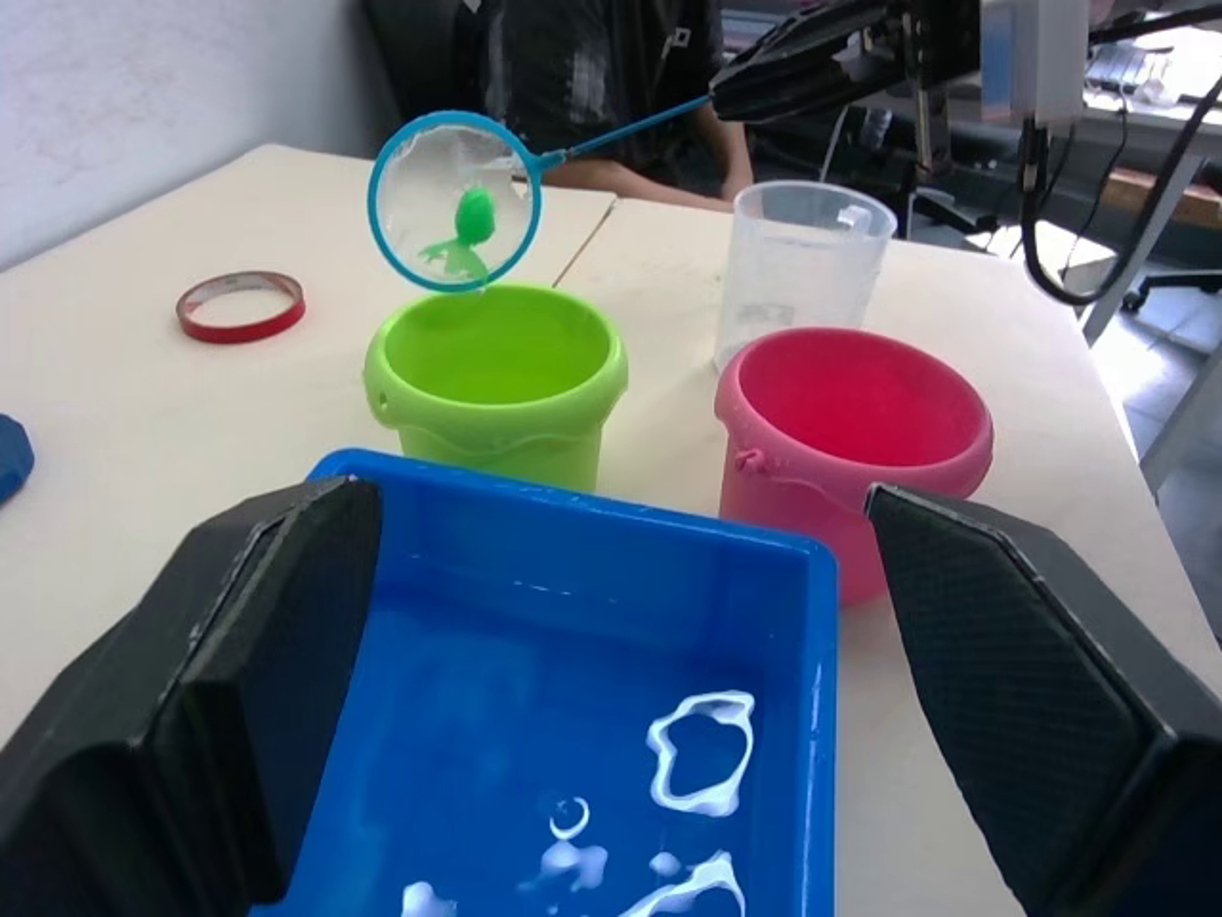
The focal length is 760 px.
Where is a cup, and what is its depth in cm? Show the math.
Pixel: (808, 247)
Edge pixels: (728, 271), (871, 291)
Apparent size = √((871 - 728)² + (291 - 271)²) = 144 px
Physical size ≈ 8.5 cm
Distance from the camera = focal length × physical size / apparent size = 760 × 8.5 / 144 = 44.9 cm
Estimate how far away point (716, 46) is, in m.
0.933
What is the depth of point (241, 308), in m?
0.547
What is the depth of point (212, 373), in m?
0.481
